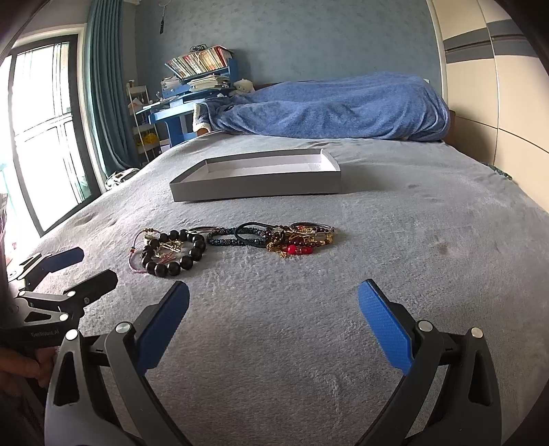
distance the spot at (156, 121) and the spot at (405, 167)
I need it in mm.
1921
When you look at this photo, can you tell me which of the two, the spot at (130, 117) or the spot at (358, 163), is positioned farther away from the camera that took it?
spot at (130, 117)
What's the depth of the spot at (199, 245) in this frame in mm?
224
